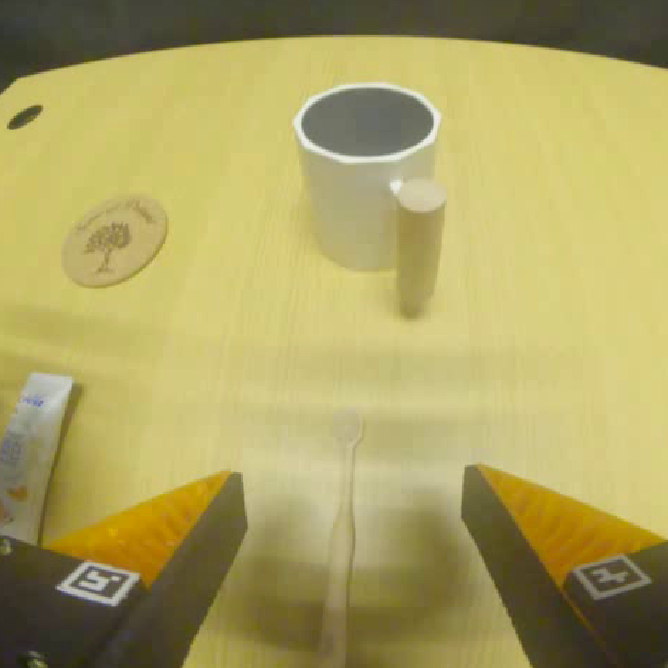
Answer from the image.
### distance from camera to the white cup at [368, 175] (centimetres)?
22.4

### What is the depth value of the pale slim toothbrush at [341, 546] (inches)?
7.3

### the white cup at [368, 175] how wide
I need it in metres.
0.067

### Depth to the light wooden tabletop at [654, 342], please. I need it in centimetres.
24.8

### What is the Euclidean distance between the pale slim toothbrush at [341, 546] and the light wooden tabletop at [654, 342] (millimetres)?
234

